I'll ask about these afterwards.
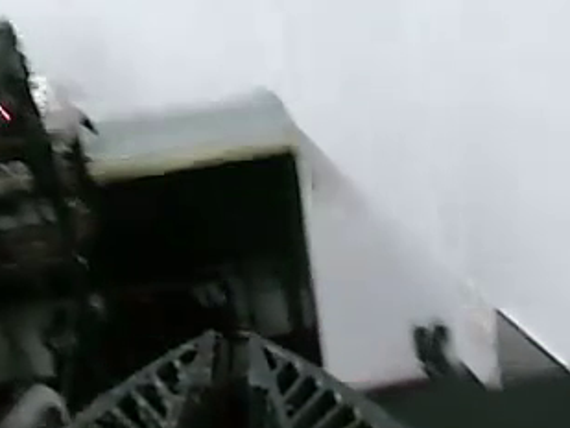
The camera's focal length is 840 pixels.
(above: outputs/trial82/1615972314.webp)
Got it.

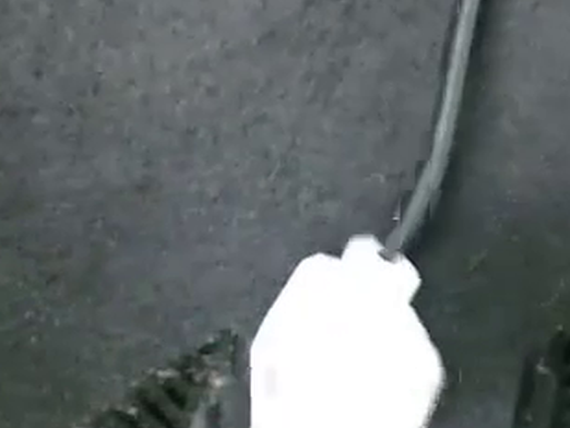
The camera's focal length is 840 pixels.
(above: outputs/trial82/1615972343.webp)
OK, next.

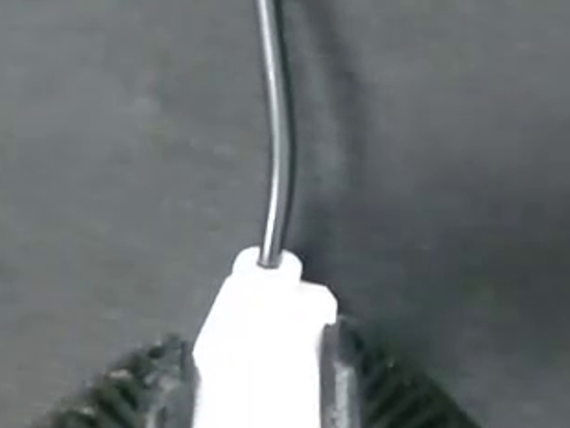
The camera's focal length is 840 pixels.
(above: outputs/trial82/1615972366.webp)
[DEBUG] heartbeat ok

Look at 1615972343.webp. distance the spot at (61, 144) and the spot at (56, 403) around 0.05 metres
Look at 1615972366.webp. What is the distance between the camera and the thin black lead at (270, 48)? around 0.13 metres
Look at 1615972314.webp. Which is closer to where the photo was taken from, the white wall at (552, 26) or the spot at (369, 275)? the white wall at (552, 26)
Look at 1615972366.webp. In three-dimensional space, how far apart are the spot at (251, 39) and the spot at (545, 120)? around 0.05 metres
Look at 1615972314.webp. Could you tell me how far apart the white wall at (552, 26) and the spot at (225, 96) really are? around 0.69 metres
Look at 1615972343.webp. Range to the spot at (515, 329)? around 0.14 metres
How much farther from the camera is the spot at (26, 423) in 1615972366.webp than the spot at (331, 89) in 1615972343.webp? 0.03 metres
